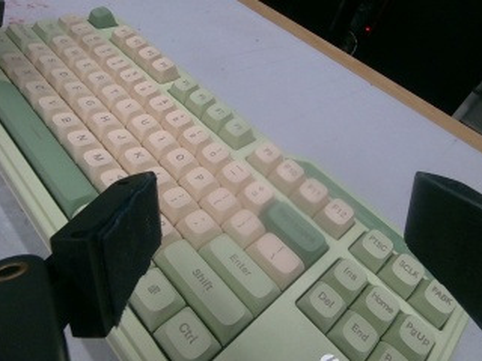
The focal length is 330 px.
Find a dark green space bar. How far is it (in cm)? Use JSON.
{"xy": [61, 176], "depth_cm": 16.7}
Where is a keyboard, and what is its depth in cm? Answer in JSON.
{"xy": [285, 279], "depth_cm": 15.6}
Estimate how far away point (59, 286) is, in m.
0.062
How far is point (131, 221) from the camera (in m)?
0.079
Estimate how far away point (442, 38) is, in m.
1.490
